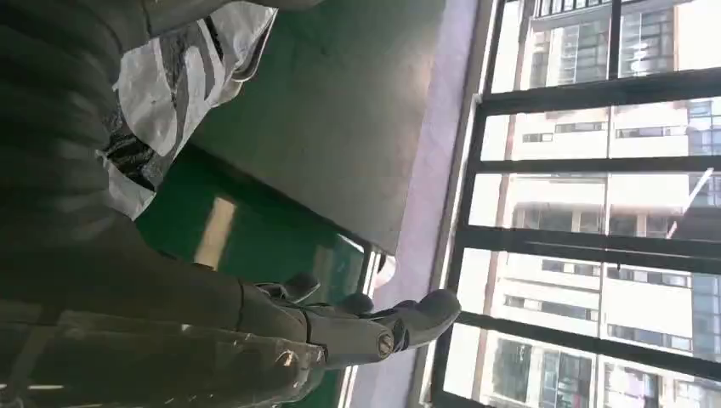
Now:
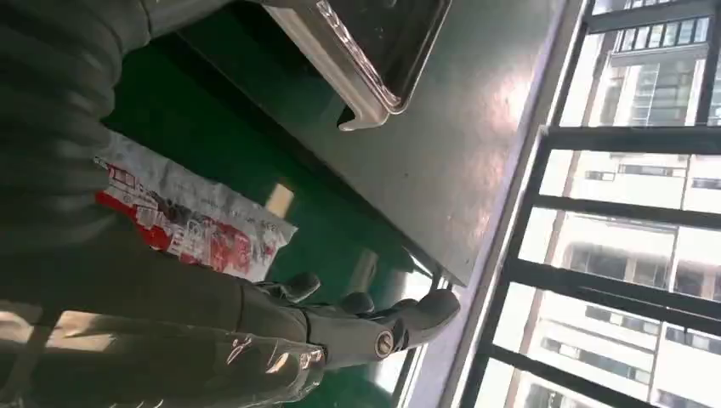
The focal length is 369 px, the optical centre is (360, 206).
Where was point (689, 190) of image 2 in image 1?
[614, 140]
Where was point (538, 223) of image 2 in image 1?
[484, 189]
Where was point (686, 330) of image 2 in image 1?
[621, 266]
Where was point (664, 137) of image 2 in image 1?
[583, 92]
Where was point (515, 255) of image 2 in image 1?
[465, 222]
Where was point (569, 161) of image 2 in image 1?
[506, 126]
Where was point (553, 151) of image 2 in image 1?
[489, 118]
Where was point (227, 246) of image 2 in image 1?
hidden
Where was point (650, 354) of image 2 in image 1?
[596, 293]
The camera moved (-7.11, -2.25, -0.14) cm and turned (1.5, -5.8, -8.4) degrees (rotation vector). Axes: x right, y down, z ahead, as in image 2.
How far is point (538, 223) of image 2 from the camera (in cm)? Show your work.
Same point in image 1: (484, 189)
Lens distortion: small
Without the rotation = (484, 189) rotated by (-1.5, 5.8, 8.4) degrees = (528, 220)
Parallax in x = 528 − 538 = -10 px
Pixels from centre = 528 − 360 = 168 px
Depth = (focal length × move right − pixels from centre × move ahead) / parallax = (369 × (-7.11) − 168 × (-0.14)) / (-10) = (-2623.59 − (-23.52)) / (-10) = -2600.07 / (-10) = 260.0 cm
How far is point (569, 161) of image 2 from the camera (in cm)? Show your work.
Same point in image 1: (506, 126)
Lens distortion: small
Without the rotation = (506, 126) rotated by (-1.5, 5.8, 8.4) degrees = (560, 158)
Parallax in x = 560 − 569 = -9 px, too small to triangulate
Estimated depth ≈ 268.1 cm
